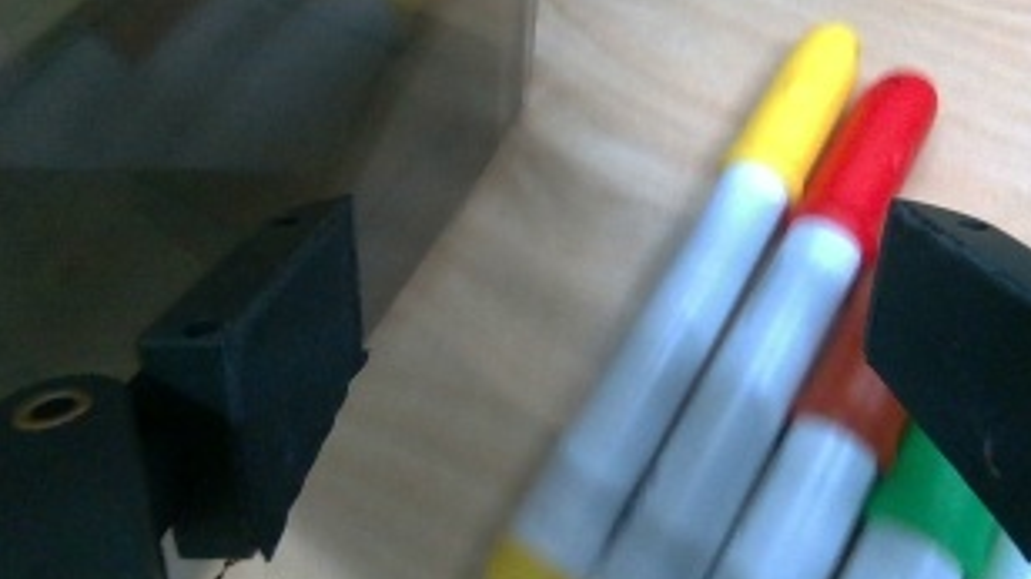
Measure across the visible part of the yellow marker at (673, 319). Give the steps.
Actual span: about 1.3 cm
Edge pixels: (646, 305), (714, 342)
Apparent span = sqrt((714 - 646)^2 + (342 - 305)^2) = 77 px
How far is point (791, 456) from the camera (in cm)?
11.6
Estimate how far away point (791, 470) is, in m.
0.115
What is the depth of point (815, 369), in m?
0.124
